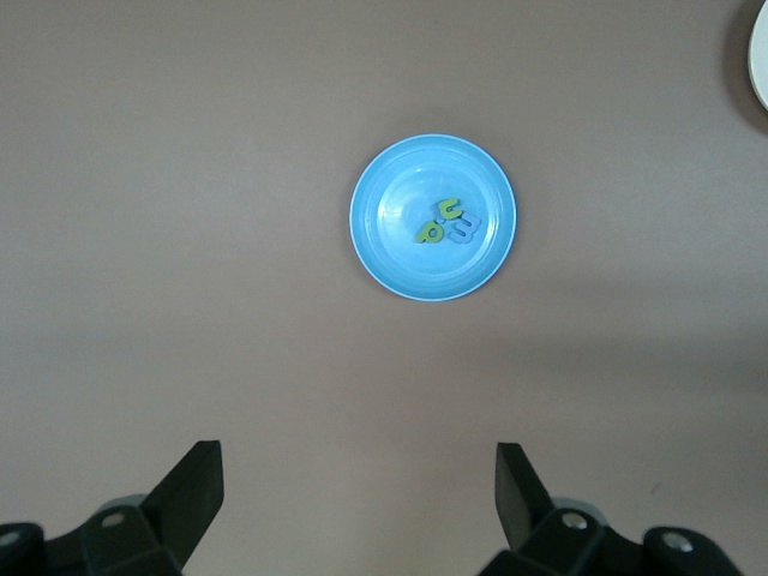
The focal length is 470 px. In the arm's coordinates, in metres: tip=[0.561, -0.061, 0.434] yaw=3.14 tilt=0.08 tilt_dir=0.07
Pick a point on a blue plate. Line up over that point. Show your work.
Blue plate: pixel (433, 215)
Going straight down, the gripper lands at: (406, 309)
Gap right in the picture ~ 0.036 m
Gap up in the picture ~ 0.117 m
Picture right, in the arm's axes = (cos(yaw), sin(yaw)) = (cos(3.14), sin(3.14)) = (-1.000, 0.002)
Picture up, in the arm's axes = (-sin(yaw), cos(yaw)) = (-0.002, -1.000)
Move = gap right * picture right + gap up * picture up = 0.036 * (-1.000, 0.002) + 0.117 * (-0.002, -1.000) = (-0.036, -0.117) m
Goal = tip + move = (0.561, -0.061) + (-0.036, -0.117) = (0.525, -0.178) m
Length of the move = sqrt((-0.036)**2 + (-0.117)**2) = 0.122 m
Lined up before the move (within 0.02 m)? 0.122 >= 0.02, so no
